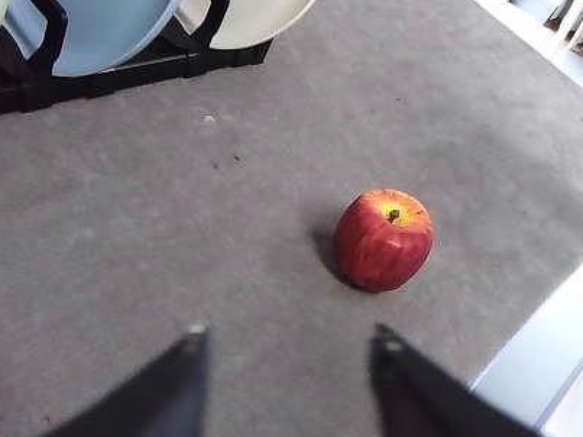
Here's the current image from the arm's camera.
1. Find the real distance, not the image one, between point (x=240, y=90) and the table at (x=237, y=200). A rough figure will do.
In the real scene, point (x=240, y=90) and the table at (x=237, y=200) are separated by 144 mm, point to point.
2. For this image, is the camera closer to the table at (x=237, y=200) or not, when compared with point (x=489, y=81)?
yes
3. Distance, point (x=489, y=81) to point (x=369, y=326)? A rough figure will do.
The direct distance between point (x=489, y=81) and point (x=369, y=326) works out to 470 mm.
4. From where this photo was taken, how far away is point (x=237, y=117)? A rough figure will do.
As far as I can tell, point (x=237, y=117) is 578 mm from the camera.
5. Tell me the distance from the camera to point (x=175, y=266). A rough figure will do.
From the viewpoint of this photo, point (x=175, y=266) is 442 mm away.
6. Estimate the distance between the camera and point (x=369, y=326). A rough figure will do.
Point (x=369, y=326) is at a depth of 479 mm.
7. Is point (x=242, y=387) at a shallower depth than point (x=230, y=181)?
yes
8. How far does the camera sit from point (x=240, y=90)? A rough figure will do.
Relative to the camera, point (x=240, y=90) sits at a depth of 608 mm.
